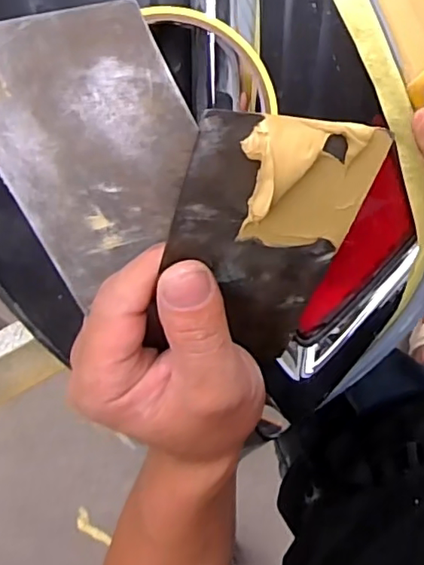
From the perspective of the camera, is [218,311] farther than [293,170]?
Yes

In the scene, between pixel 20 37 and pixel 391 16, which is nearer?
pixel 20 37

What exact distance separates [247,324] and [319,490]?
12.40 inches

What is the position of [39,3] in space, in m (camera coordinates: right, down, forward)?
(-0.069, -0.112, 0.221)

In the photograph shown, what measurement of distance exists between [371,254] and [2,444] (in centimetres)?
121.2

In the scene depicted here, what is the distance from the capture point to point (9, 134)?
20.2 centimetres

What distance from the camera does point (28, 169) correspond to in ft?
0.678

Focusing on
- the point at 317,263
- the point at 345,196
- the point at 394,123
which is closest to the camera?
the point at 345,196

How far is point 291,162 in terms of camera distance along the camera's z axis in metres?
0.172

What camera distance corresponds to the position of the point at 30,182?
0.208 meters

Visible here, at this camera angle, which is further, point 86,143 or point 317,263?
point 317,263

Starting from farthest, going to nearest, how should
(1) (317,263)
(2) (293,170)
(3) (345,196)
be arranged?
(1) (317,263) → (3) (345,196) → (2) (293,170)

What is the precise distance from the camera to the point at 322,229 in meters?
0.210

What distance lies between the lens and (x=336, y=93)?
0.257m

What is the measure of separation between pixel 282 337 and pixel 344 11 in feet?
0.499

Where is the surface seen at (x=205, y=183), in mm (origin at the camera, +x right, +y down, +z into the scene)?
(-2, -32, 179)

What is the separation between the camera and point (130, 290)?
0.673 ft

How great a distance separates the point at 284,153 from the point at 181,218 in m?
0.041

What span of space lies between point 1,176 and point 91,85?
4.7 centimetres

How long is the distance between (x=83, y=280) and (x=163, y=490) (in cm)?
12.5

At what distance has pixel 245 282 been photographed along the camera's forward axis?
0.720ft

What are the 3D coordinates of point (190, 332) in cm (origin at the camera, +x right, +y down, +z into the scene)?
(-0.7, 1.7, 20.2)

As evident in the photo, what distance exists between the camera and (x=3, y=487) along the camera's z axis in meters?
1.367
